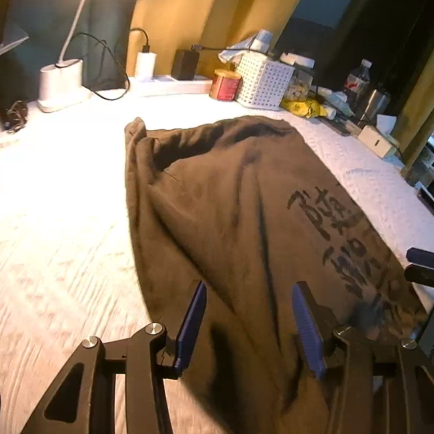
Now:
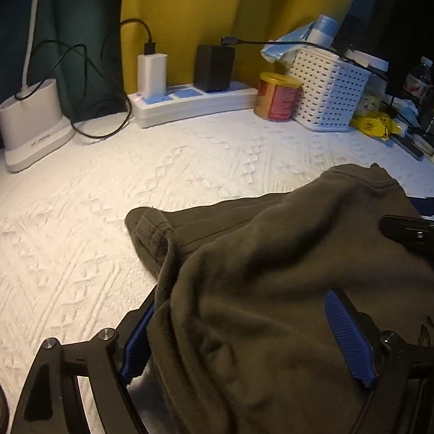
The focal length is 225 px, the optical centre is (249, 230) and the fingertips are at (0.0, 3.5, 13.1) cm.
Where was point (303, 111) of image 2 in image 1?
[242, 95]
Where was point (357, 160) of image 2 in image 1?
[270, 117]
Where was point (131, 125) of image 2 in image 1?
[127, 96]
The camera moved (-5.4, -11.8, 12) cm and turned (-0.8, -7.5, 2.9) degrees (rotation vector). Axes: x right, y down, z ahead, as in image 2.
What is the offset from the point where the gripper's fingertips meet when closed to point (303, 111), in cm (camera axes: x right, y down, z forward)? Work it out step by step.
In image 1: (242, 95)
Lens distortion: too large to triangulate
Depth ≈ 28.3 cm
Right of the camera ≈ 7.7 cm
Down from the camera ≈ -17.0 cm
From the fingertips = (right, down, depth) - fingertips = (7.7, -17.0, 28.3) - (0.0, 3.5, 13.1) = (7.7, -20.5, 15.2) cm
Is that point where the fingertips would close? no
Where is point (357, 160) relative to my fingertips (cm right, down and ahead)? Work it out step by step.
In image 1: (270, 117)
Lens distortion: too large to triangulate
Depth ≈ 26.7 cm
Right of the camera ≈ 14.6 cm
Down from the camera ≈ -9.5 cm
From the fingertips = (right, down, depth) - fingertips = (14.6, -9.5, 26.7) - (0.0, 3.5, 13.1) = (14.6, -13.0, 13.6) cm
Is that point where the fingertips would close? no
